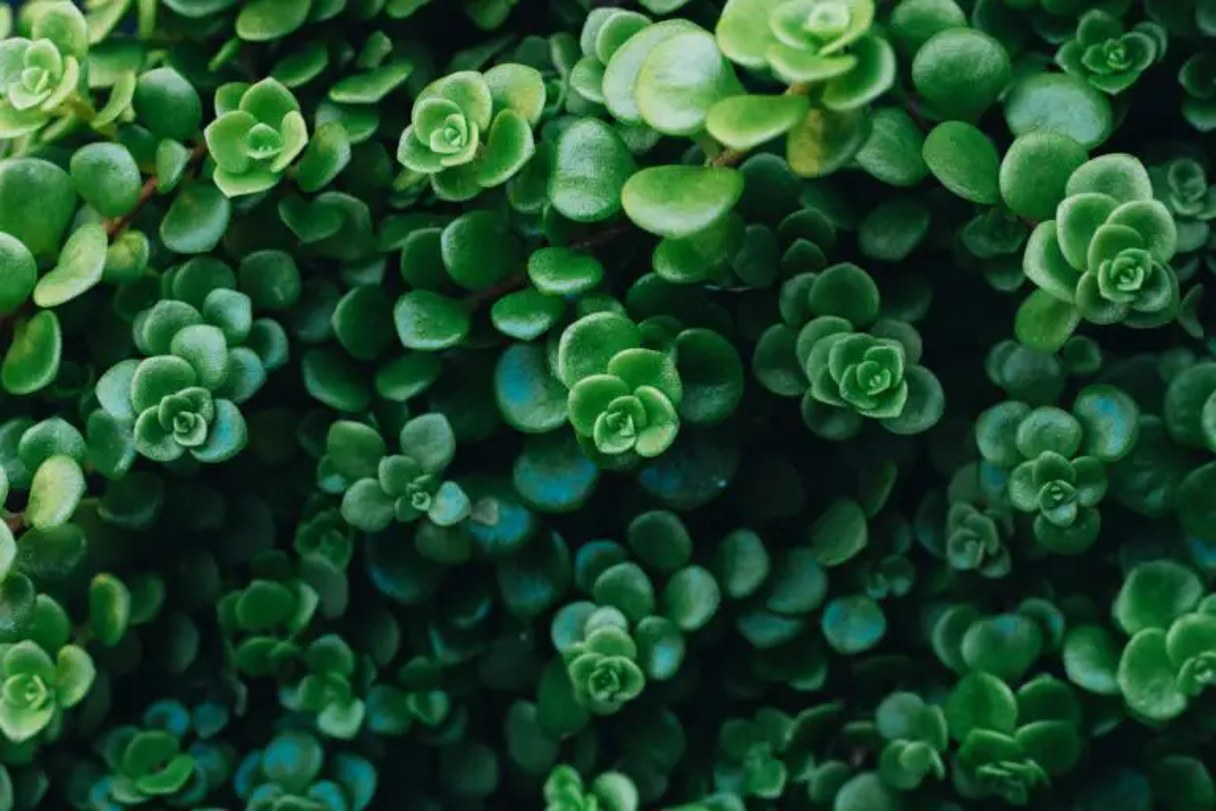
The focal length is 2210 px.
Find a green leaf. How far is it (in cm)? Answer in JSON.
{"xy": [680, 198], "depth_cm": 27.1}
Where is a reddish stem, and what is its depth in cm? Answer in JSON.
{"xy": [146, 197], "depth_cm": 30.5}
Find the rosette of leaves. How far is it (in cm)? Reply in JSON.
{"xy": [1101, 257], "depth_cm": 27.2}
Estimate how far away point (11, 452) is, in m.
0.30
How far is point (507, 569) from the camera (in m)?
0.31
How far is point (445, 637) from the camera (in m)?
0.32
